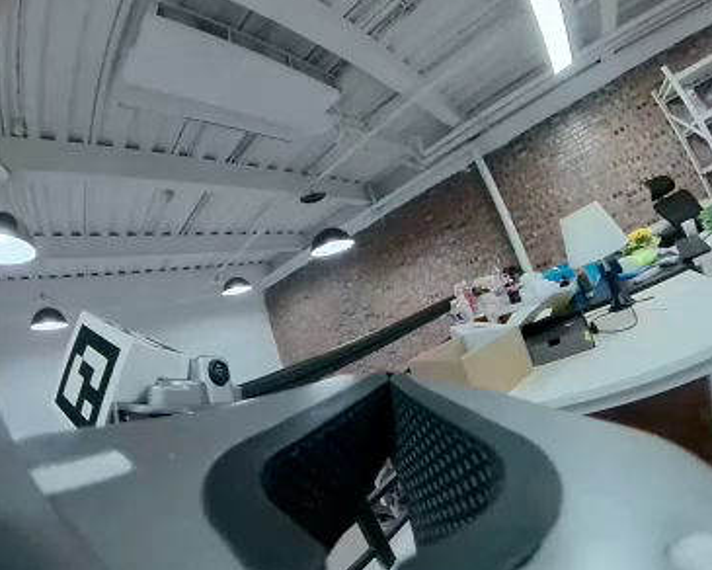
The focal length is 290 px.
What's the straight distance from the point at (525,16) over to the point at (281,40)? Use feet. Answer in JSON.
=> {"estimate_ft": 7.3}
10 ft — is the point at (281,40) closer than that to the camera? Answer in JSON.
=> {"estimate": true}
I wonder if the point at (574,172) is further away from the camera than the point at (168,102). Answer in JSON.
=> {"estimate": true}
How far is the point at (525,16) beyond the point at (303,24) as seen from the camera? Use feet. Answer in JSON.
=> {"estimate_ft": 1.3}
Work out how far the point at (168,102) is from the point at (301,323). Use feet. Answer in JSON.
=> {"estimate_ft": 16.9}
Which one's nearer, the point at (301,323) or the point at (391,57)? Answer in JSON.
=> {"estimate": "point at (391,57)"}
